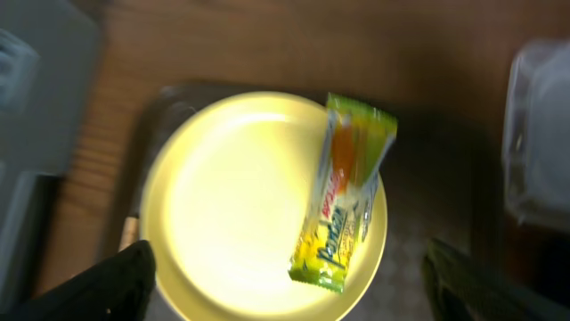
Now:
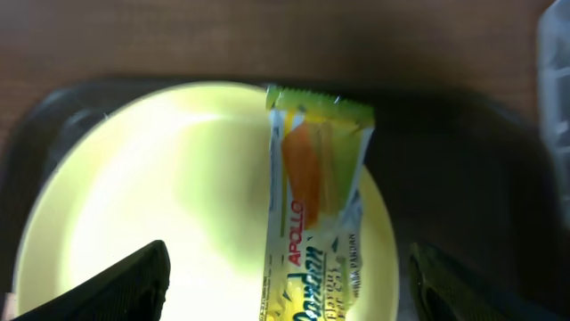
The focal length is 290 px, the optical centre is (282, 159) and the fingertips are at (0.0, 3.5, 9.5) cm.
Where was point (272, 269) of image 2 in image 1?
[311, 214]
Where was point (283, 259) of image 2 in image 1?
[319, 209]
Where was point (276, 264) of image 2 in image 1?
[314, 212]
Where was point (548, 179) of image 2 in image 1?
[497, 181]
